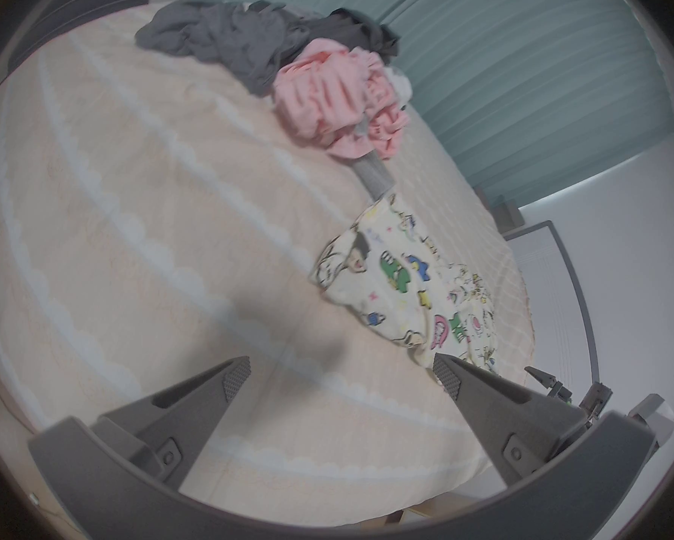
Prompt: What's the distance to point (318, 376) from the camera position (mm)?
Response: That's 156 millimeters.

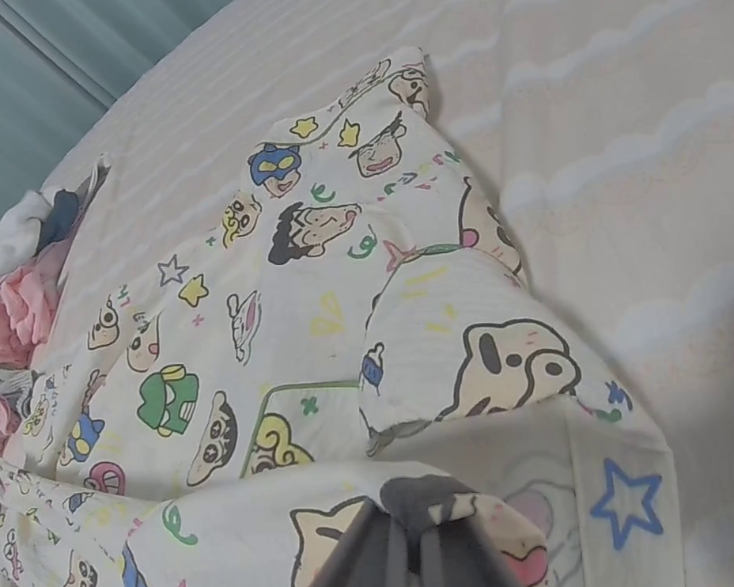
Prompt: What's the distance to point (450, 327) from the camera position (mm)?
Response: That's 142 millimeters.

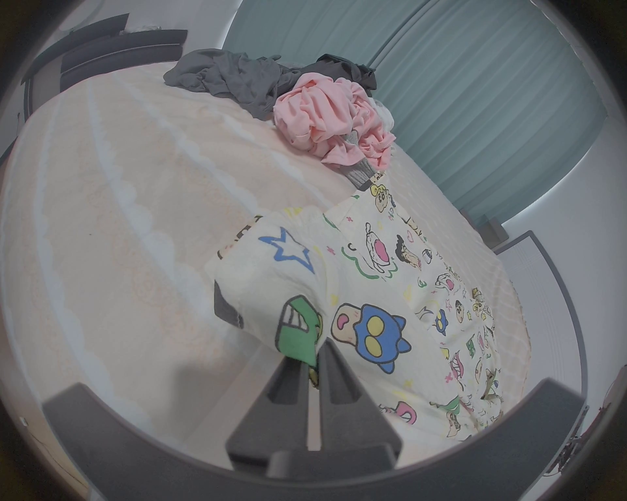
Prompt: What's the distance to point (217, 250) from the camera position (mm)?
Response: That's 104 millimeters.

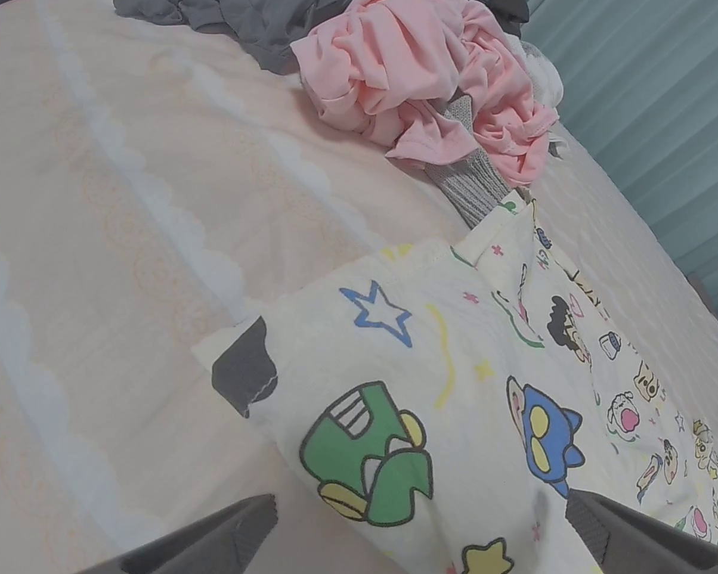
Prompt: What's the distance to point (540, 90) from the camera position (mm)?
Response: That's 303 millimeters.

